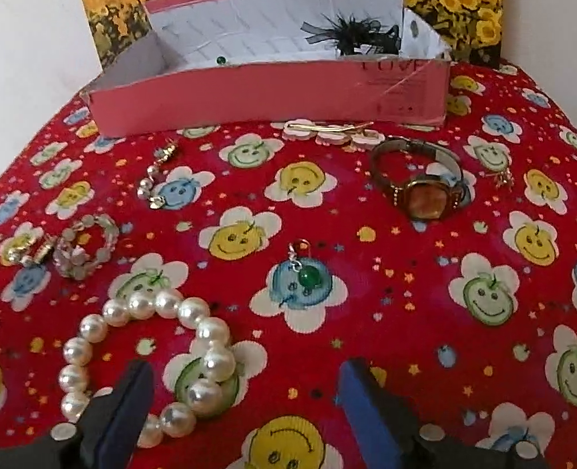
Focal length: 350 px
Checking: how far is pixel (x=357, y=201) from my camera right now? Use a full sentence.
The distance from the camera to pixel (x=357, y=201) comes out to 18.4 cm.

Checking: how far is pixel (x=330, y=56) from my camera right now? Use a full sentence.
The distance from the camera to pixel (x=330, y=56) comes out to 32.6 cm.

Checking: how far is pixel (x=67, y=284) from my camera right now? Use a full sentence.
The distance from the camera to pixel (x=67, y=284) comes out to 16.2 cm.

Checking: how far is pixel (x=38, y=124) from my camera right now? Use a full sentence.
The distance from the camera to pixel (x=38, y=124) comes out to 51.1 cm.

Checking: how far is pixel (x=319, y=219) from my camera right now? Use a full sentence.
The distance from the camera to pixel (x=319, y=219) comes out to 17.7 cm.

Checking: how far is pixel (x=127, y=385) from my camera right now? Use a full sentence.
The distance from the camera to pixel (x=127, y=385) comes out to 8.3 cm.

